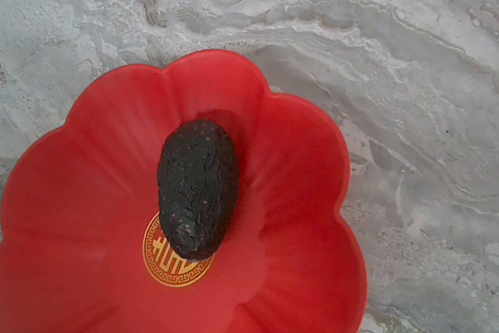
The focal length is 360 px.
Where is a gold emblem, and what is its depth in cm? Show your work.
Location: (170, 269)
Endpoints: (143, 238), (198, 279)
Span in the image = √((198 - 143)² + (279 - 238)²) = 69 px
Real span ≈ 5.4 cm
Depth = focal length × real span / span in the image = 360 × 5.4 / 69 = 28.2 cm
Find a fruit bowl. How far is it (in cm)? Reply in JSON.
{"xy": [50, 298], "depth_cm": 25.6}
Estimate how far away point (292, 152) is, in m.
0.242
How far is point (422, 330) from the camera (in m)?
0.214
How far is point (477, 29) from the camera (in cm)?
27.3
